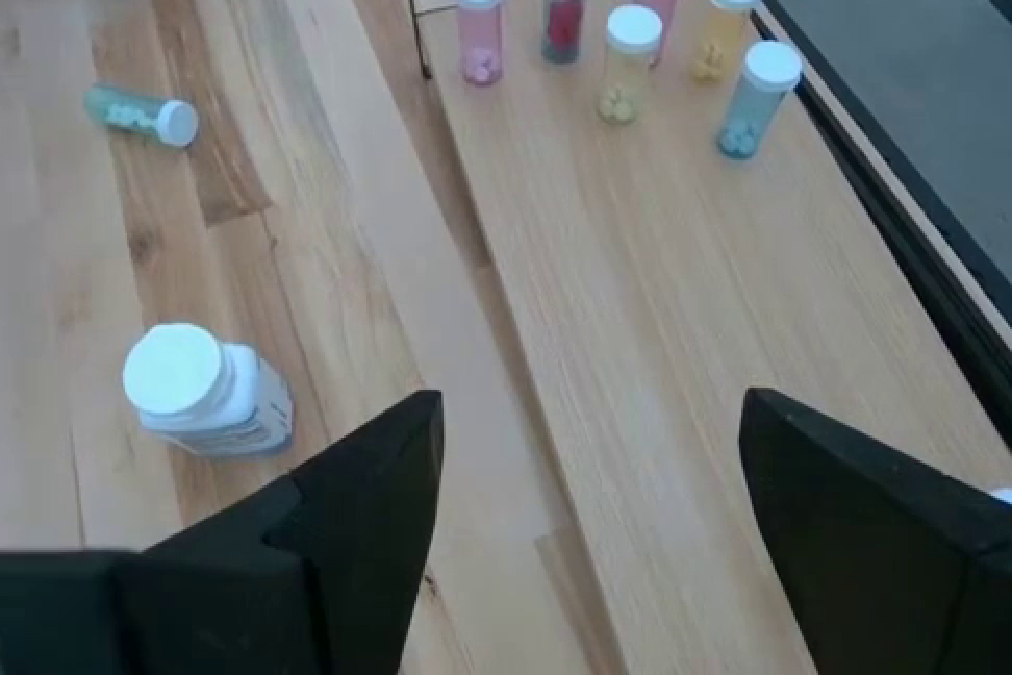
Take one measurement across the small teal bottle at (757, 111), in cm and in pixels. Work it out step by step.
Real size ≈ 6.4 cm
Opposite edges: (741, 159), (781, 42)
Apparent size = sqrt((781 - 741)^2 + (159 - 42)^2) = 124 px
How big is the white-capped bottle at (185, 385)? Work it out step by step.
Real size ≈ 8.3 cm
Opposite edges: (125, 361), (289, 427)
Apparent size = sqrt((289 - 125)^2 + (427 - 361)^2) = 177 px
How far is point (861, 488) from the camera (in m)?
0.072
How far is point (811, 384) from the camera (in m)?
0.316
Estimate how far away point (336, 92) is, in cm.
44.0
